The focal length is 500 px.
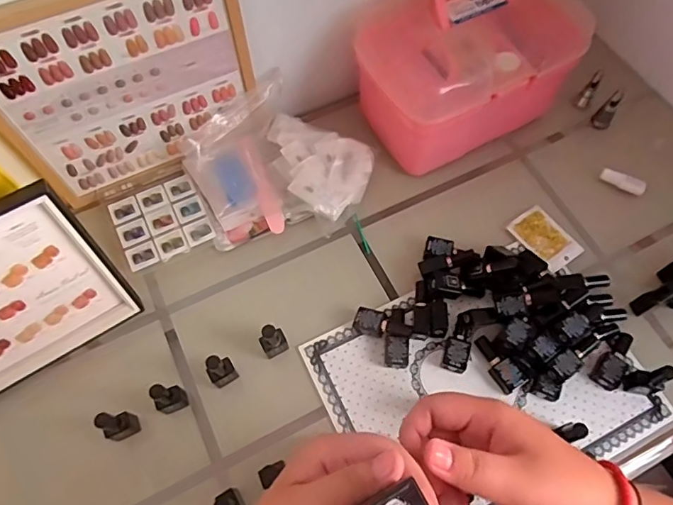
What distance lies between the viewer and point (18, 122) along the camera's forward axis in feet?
2.01

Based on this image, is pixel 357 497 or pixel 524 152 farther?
pixel 524 152

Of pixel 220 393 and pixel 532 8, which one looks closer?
pixel 220 393

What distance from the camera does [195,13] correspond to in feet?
1.97

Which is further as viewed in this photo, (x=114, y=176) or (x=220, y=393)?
(x=114, y=176)

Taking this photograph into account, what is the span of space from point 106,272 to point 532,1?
0.74 m

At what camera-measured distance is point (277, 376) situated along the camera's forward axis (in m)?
0.66

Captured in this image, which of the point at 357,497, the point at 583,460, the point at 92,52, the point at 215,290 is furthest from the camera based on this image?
the point at 215,290

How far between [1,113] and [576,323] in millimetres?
738

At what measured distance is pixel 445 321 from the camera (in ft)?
2.17

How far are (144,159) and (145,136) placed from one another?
5.0 centimetres

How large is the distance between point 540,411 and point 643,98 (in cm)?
57.3

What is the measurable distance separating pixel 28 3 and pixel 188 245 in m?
0.34

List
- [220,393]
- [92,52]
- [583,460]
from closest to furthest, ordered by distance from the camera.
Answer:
[583,460], [92,52], [220,393]

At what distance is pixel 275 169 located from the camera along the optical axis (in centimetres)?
78.0

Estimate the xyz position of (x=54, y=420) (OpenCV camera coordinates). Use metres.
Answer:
(-0.355, 0.212, 0.634)

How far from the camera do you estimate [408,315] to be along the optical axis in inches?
26.92

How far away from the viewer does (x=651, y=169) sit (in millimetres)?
786

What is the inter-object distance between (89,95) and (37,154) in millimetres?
113

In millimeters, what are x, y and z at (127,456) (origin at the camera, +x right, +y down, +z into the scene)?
(-260, 254, 626)

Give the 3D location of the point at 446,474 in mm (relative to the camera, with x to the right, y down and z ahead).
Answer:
(62, 126, 284)

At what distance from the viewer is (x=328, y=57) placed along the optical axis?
0.86 meters

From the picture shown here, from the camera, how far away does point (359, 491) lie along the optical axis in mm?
263
